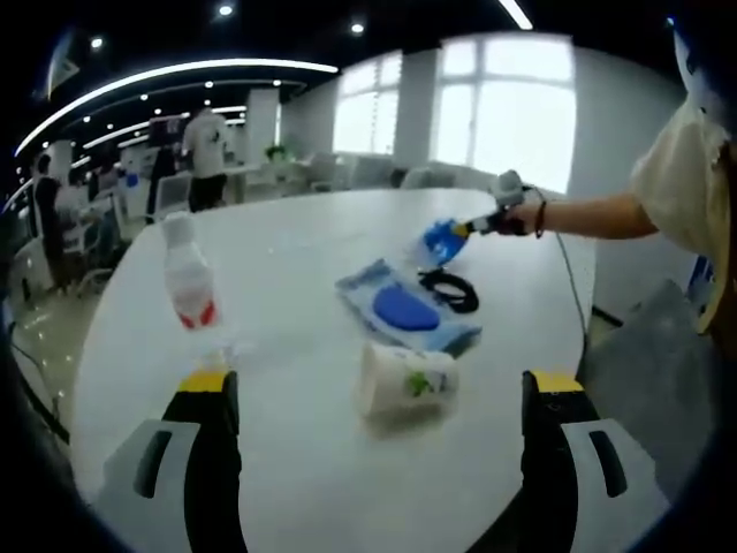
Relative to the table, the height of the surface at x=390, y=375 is 60 millimeters.
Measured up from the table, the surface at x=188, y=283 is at 112 millimeters.
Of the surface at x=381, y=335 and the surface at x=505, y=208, the surface at x=381, y=335 is lower.
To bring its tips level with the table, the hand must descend 117 millimeters.
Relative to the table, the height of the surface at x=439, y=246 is 42 millimeters.
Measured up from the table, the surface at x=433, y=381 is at 48 millimeters.
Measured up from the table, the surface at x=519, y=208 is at 155 millimeters.
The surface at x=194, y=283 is 110 millimeters above the table.
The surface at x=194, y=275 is 118 millimeters above the table.
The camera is 219 millimeters above the table.
